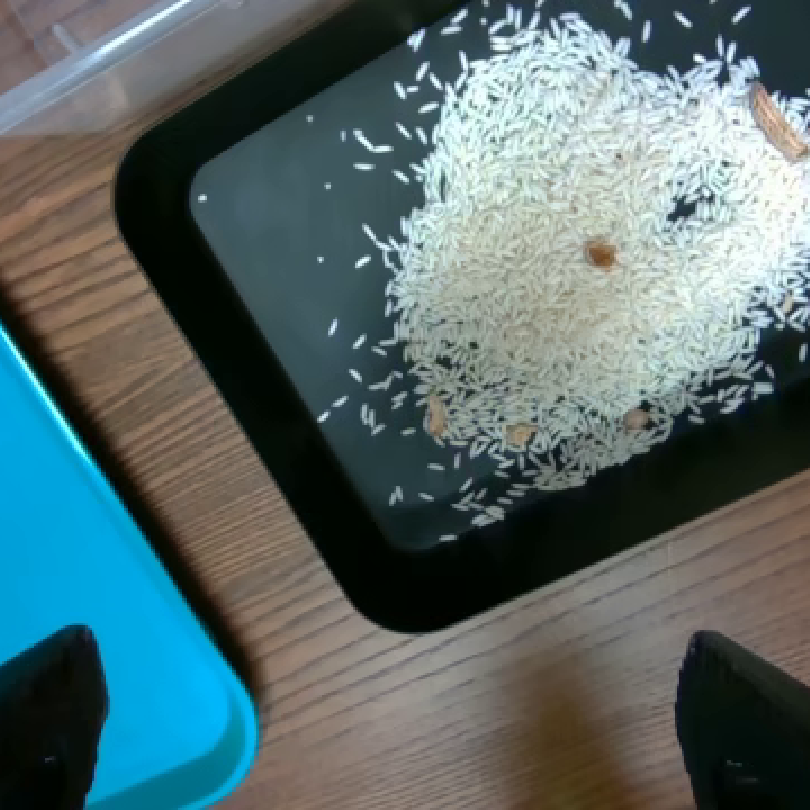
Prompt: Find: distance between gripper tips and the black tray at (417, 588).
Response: 0.193 meters.

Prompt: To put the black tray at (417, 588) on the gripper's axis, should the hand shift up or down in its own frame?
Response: Down.

